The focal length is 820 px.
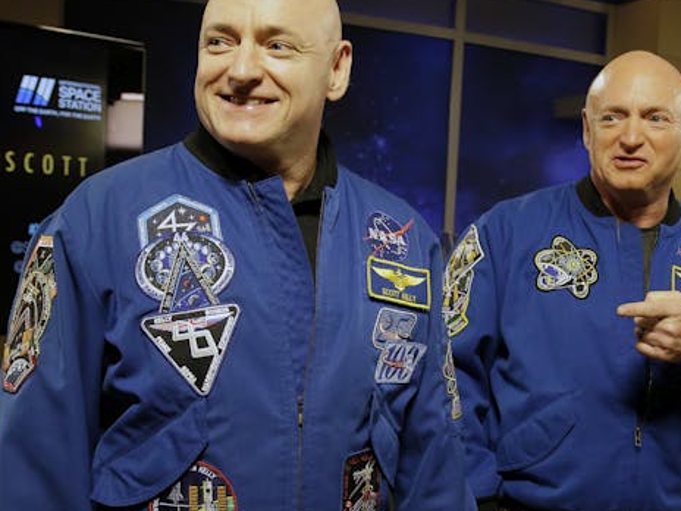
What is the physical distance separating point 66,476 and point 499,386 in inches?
38.7

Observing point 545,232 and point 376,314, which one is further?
point 545,232

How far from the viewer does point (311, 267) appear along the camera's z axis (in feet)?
3.97

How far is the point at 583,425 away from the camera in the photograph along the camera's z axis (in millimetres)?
1658

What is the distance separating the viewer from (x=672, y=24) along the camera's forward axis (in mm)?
5637

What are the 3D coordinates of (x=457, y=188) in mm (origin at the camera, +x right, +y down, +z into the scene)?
(752, -435, 5444)

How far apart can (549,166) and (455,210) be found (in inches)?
31.2

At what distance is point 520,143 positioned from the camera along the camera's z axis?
5650 mm

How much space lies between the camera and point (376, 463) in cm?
123

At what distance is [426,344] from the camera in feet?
4.36

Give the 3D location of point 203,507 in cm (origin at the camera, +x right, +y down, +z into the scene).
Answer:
(-18, 33, 107)

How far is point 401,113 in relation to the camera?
17.1ft

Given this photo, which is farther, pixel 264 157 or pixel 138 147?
pixel 138 147

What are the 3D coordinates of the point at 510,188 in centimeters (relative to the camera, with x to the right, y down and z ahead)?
(112, -45, 563)

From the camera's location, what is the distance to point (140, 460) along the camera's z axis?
1069mm

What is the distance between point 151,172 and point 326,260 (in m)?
0.29

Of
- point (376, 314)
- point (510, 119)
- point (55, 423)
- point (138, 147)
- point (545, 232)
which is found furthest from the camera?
point (510, 119)

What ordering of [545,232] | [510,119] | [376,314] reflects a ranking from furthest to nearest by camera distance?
[510,119] > [545,232] > [376,314]

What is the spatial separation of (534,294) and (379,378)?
24.3 inches

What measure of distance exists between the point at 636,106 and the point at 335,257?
86cm

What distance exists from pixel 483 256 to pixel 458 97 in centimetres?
373

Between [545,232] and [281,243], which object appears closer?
[281,243]

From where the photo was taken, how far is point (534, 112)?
5689 mm
